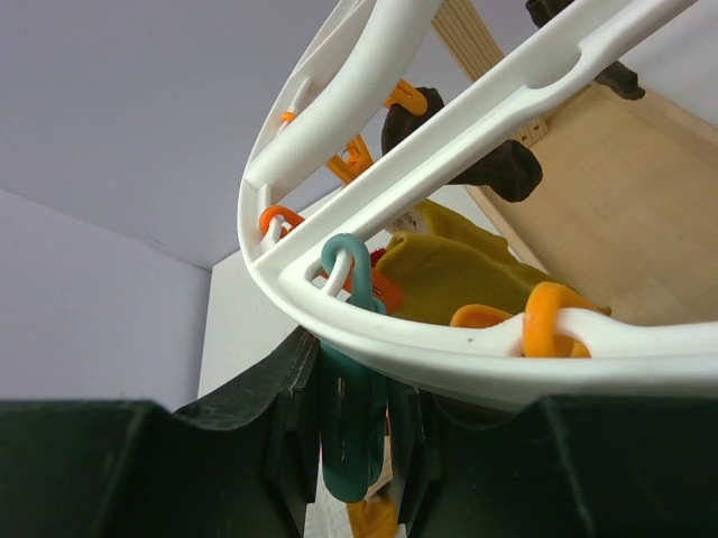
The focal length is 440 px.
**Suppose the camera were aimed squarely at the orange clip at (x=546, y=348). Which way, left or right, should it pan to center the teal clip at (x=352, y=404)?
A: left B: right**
A

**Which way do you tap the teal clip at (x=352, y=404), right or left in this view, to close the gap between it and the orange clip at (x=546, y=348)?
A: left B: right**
B

